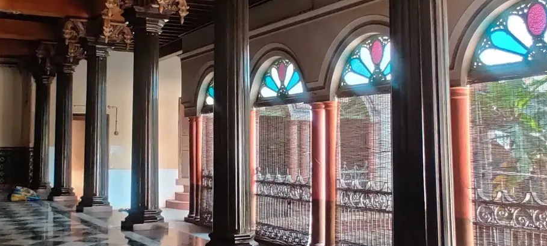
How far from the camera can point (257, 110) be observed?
10.5m

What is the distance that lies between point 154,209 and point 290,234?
7.30 ft

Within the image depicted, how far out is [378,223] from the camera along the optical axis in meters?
7.66

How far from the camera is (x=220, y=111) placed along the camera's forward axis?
19.6 feet

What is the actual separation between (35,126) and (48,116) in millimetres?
499

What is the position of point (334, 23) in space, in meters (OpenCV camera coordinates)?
(0.83, -1.39, 8.51)

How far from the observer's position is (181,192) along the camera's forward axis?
15.5m

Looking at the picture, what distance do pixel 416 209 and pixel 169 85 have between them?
1290 centimetres

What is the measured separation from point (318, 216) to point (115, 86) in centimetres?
793

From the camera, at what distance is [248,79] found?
603cm

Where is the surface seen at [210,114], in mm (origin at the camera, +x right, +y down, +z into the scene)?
(-1255, -170, 11958)

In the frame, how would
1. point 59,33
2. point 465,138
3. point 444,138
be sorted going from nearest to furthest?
point 444,138 → point 465,138 → point 59,33

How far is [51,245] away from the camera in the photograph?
6465 mm

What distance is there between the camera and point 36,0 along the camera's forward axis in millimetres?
9783

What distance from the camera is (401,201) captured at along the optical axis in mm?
3774

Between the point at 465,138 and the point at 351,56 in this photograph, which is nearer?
the point at 465,138

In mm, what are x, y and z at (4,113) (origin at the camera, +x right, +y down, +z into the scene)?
(-6520, -219, 14470)

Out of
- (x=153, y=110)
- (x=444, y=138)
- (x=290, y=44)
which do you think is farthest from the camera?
(x=290, y=44)

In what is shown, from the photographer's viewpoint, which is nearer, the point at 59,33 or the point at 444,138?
the point at 444,138

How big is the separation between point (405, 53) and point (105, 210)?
7.17 m

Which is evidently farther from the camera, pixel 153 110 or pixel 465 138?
pixel 153 110

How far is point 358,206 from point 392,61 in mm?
4408

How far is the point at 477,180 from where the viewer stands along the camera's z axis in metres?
6.59
